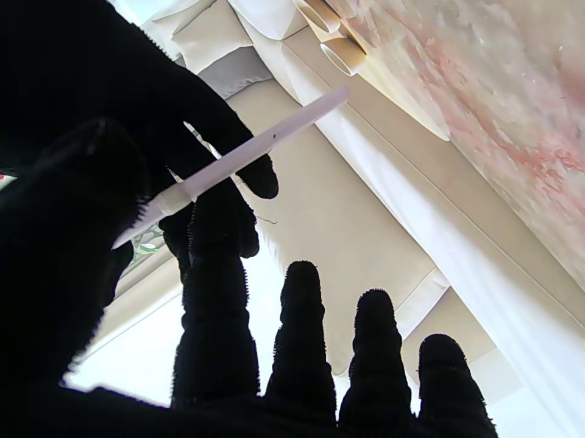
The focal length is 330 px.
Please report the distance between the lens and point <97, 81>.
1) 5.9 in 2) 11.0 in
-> 1
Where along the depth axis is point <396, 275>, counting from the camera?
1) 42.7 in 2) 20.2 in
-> 2
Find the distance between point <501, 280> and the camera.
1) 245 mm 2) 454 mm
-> 2
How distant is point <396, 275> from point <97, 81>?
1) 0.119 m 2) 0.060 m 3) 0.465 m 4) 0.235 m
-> 3
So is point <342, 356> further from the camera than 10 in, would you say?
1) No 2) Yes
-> 2
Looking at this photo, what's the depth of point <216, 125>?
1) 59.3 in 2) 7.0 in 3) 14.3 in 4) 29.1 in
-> 2
